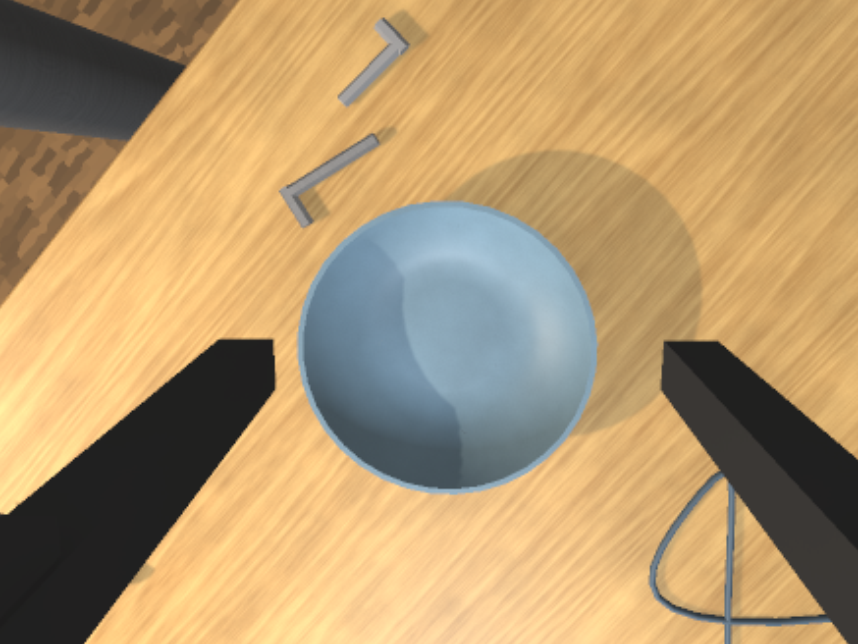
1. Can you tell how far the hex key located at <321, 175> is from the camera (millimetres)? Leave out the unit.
335
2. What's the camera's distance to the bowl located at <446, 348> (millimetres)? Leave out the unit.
346
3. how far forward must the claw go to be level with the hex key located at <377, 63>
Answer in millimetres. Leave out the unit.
195
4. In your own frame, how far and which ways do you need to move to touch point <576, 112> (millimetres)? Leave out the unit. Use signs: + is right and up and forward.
(58, 67, 196)
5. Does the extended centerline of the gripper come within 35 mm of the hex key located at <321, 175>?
No
